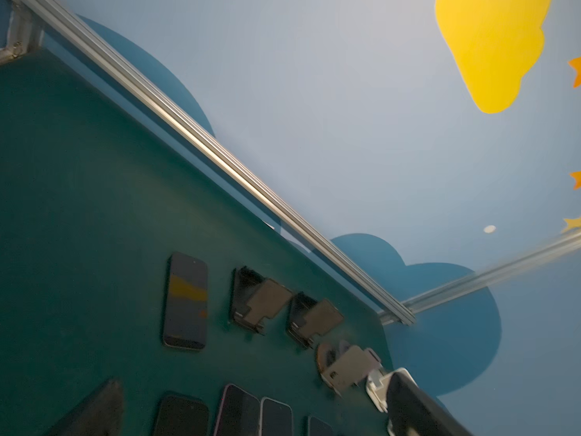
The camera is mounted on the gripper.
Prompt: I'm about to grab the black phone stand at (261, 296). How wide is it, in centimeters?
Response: 9.1 cm

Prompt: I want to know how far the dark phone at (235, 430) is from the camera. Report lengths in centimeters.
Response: 36.4 cm

